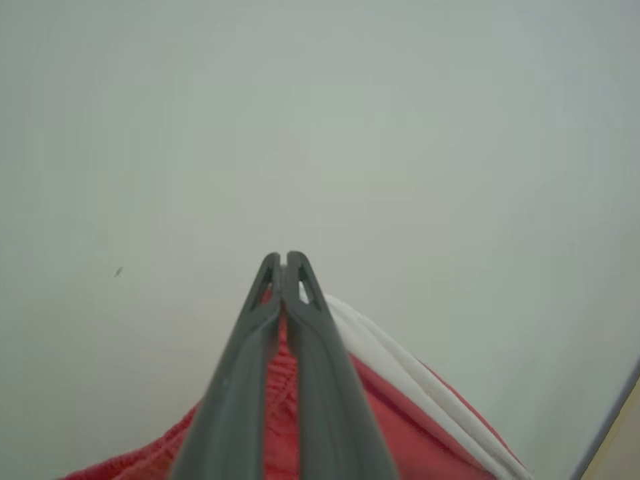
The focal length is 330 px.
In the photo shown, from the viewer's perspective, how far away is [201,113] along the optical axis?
0.34m

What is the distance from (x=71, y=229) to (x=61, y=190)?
3.9 centimetres

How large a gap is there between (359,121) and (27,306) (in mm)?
439

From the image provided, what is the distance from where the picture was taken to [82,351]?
30.3 centimetres

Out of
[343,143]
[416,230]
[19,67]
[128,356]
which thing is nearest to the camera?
[19,67]

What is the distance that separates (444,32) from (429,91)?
0.270 feet

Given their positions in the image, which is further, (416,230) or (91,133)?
(416,230)

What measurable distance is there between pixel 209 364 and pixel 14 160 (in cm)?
29.3

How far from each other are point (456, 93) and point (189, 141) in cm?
39.5

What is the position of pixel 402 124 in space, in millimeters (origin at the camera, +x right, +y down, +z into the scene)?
(114, -163, 483)

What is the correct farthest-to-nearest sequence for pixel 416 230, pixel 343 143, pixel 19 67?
1. pixel 416 230
2. pixel 343 143
3. pixel 19 67

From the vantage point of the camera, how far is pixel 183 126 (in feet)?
1.09

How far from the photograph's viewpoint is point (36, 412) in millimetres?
284

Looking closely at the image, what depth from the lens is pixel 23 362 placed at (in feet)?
0.90

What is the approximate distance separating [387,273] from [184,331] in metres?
0.31

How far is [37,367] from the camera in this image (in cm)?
28.2

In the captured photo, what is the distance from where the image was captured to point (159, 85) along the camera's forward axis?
316mm

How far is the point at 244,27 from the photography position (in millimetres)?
366

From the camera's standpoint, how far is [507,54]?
0.54 metres

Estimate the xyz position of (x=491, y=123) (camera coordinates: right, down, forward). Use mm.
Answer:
(268, -183, 549)

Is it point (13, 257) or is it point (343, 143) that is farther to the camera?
point (343, 143)

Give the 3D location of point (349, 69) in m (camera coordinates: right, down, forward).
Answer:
(0.037, -0.220, 0.432)

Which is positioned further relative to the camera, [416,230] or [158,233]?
[416,230]
